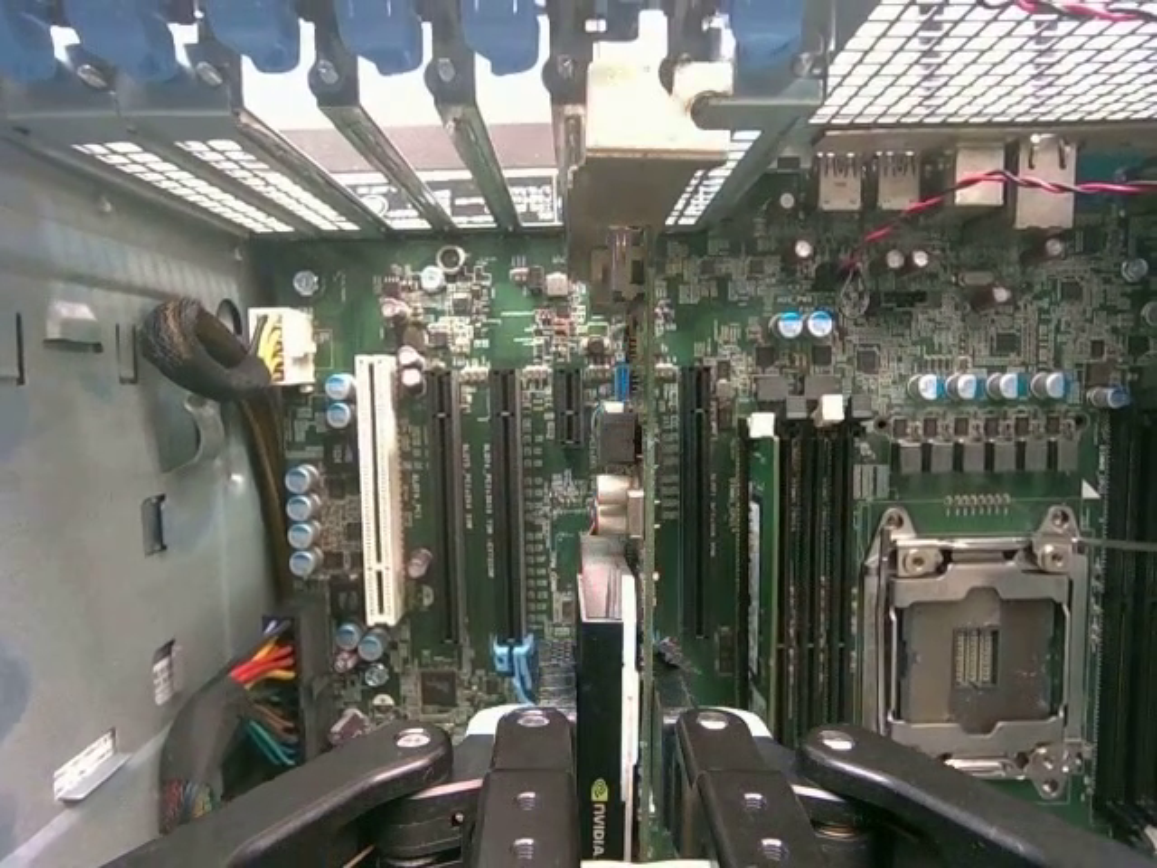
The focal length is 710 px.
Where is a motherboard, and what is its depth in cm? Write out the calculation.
Pixel: (886, 429)
Opposite edges: (286, 425), (1107, 512)
Span in pixels = √((1107 - 286)² + (512 - 425)²) = 826 px
Physical span ≈ 27.6 cm
Depth = focal length × physical span / span in pixels = 710 × 27.6 / 826 = 23.7 cm
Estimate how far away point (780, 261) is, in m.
0.23
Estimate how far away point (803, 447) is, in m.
0.23
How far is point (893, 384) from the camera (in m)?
0.23
